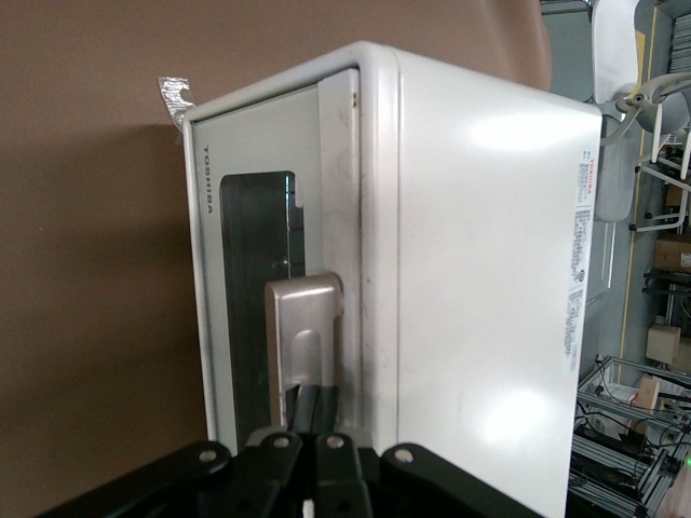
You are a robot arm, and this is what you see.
Operator: Can you estimate how far the silver bar handle at pixel (305, 324) is from point (215, 385)? In inches, please. Leave out the unit.
Robot: 7.0
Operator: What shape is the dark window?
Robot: a rounded rectangle
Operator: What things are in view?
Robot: microwave oven, black gripper, chair, cardboard boxes, metal frame
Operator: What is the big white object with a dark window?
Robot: a Toshiba microwave oven
Operator: From the camera, how far is point (463, 354)? In inches, please. Leave out the unit.
Robot: 7.4
Operator: Out of point (126, 491) and point (435, 329), which one is the farther away?
Robot: point (435, 329)
Operator: Let me know the depth of the silver bar handle at pixel (305, 324). In inches, please. Leave out the unit.
Robot: 6.0
